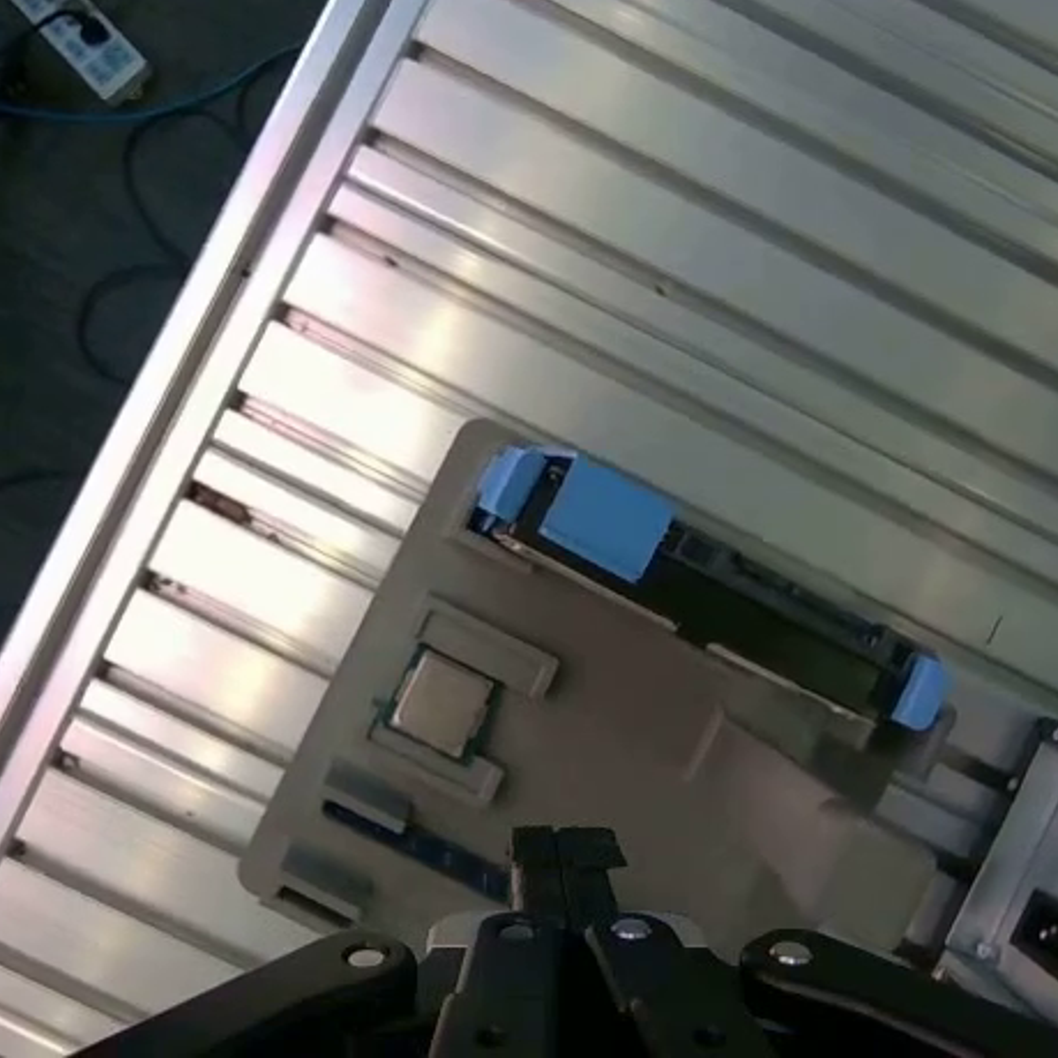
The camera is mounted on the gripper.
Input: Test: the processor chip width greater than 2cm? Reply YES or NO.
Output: YES
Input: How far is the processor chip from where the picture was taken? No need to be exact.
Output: Maybe 35cm.
